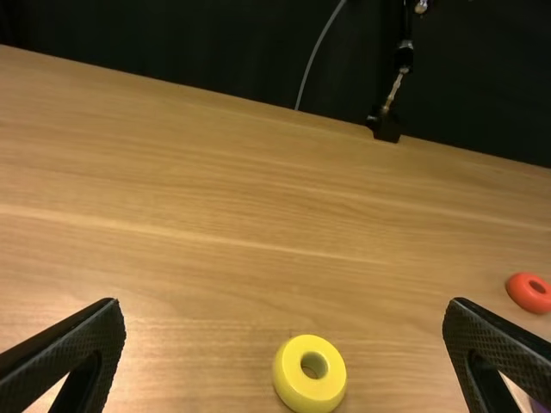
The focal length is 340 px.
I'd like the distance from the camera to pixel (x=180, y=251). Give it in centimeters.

Approx. 28.2 cm

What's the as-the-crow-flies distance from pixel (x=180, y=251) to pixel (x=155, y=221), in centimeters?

Approx. 4.2 cm

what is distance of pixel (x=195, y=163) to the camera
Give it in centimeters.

Approx. 39.2 cm

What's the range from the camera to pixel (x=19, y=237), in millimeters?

Approx. 253 mm

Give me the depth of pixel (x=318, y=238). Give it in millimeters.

Approx. 341 mm

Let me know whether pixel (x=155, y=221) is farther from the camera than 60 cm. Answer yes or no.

No

